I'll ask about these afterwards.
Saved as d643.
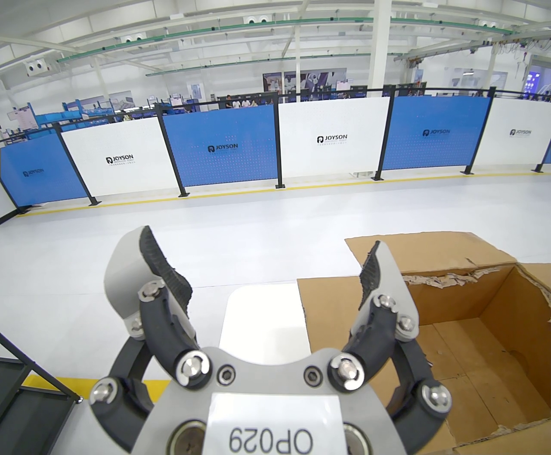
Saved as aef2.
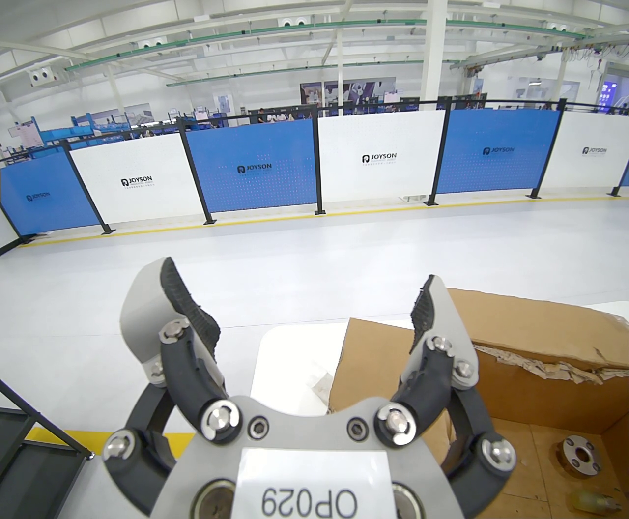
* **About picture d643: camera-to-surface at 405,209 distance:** 2.24 m.
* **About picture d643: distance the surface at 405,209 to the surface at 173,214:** 2.65 m.
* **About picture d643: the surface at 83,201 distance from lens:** 3.02 m.
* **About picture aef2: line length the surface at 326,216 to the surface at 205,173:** 1.47 m.
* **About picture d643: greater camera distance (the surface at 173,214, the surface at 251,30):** The surface at 251,30.
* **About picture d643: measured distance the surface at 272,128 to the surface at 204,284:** 2.10 m.
